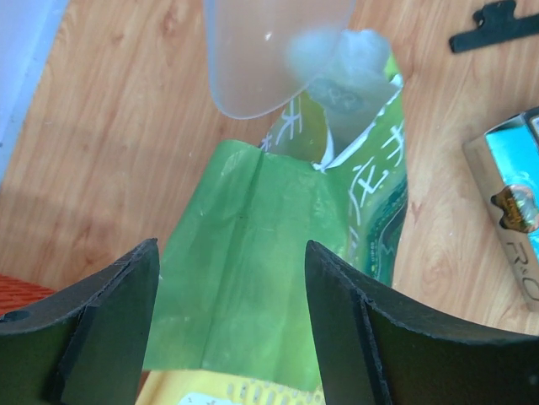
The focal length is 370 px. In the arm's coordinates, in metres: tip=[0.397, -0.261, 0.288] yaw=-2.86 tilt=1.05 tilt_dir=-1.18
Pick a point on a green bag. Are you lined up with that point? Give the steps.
Green bag: at (313, 186)
Spot straight below the gripper: (247, 251)
Offset right in the picture ≈ 0.035 m
Offset up in the picture ≈ 0.036 m
Picture right, in the arm's axes = (cos(yaw), sin(yaw)) = (cos(-2.86), sin(-2.86)) = (-0.961, -0.278)
Picture up, in the arm's axes = (-sin(yaw), cos(yaw)) = (0.278, -0.961)
Move = offset right × picture right + offset up × picture up = 0.035 × (-0.961, -0.278) + 0.036 × (0.278, -0.961) = (-0.024, -0.044) m
Goal = tip + move = (0.397, -0.261) + (-0.024, -0.044) = (0.373, -0.305) m
Distance to move = √((-0.024)² + (-0.044)²) = 0.050 m
Lined up (within 0.02 m)? 0.050 ≥ 0.02, so no
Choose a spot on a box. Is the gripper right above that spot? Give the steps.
Box: at (526, 158)
Spot straight below the gripper: (247, 251)
Offset right in the picture ≈ 0.248 m
Offset up in the picture ≈ 0.095 m
Picture right, in the arm's axes = (cos(yaw), sin(yaw)) = (cos(-2.86), sin(-2.86)) = (-0.961, -0.278)
Picture up, in the arm's axes = (-sin(yaw), cos(yaw)) = (0.278, -0.961)
Move = offset right × picture right + offset up × picture up = 0.248 × (-0.961, -0.278) + 0.095 × (0.278, -0.961) = (-0.212, -0.160) m
Goal = tip + move = (0.397, -0.261) + (-0.212, -0.160) = (0.185, -0.421) m
Distance to move = √((-0.212)² + (-0.160)²) = 0.266 m
Lined up (within 0.02 m)? 0.266 ≥ 0.02, so no
